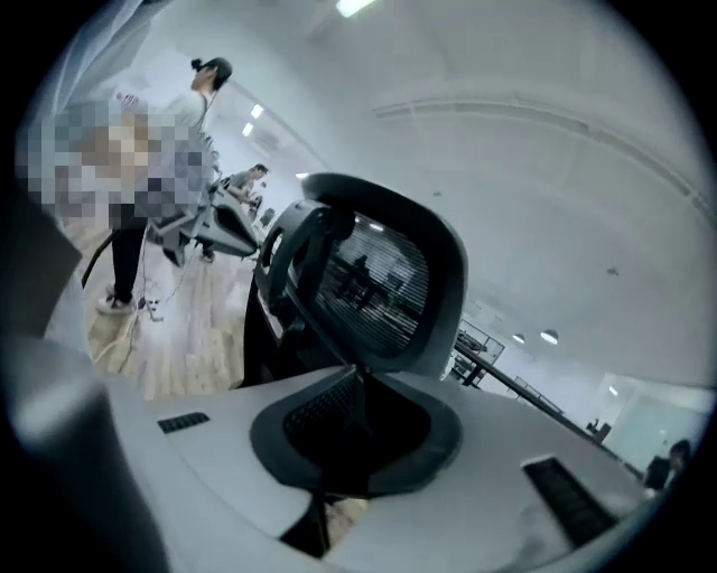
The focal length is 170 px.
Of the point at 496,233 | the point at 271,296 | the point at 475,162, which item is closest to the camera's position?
the point at 271,296

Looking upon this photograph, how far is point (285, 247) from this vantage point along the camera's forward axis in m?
0.15

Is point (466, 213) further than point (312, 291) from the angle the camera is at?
Yes

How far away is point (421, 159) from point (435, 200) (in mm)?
808

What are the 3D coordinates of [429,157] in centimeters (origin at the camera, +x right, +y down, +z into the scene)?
(106.6, -194.1, 213.3)

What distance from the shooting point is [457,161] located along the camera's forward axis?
1.93m

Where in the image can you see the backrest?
(381, 281)

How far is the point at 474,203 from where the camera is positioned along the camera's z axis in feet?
7.66

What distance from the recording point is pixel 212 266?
1.83m

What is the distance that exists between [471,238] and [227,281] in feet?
13.87

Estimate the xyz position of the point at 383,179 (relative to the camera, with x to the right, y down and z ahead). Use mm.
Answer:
(403, -1789, 2629)

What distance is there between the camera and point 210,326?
1110mm

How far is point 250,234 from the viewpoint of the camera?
24.5 centimetres

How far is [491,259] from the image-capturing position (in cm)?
310.4

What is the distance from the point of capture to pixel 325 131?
68.34 inches

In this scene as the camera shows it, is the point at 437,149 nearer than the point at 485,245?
Yes

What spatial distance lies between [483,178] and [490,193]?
0.27 m

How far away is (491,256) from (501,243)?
0.49 meters
